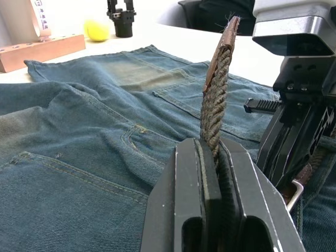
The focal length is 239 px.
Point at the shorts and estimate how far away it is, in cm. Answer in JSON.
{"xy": [88, 158], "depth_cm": 22.4}
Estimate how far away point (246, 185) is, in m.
0.064
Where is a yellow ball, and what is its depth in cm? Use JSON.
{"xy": [96, 29], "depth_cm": 61.9}
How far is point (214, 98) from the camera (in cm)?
9.3
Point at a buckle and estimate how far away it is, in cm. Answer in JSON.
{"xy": [292, 194], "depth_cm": 17.6}
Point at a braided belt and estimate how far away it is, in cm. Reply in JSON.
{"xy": [215, 102], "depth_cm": 9.0}
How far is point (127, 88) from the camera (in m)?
0.366
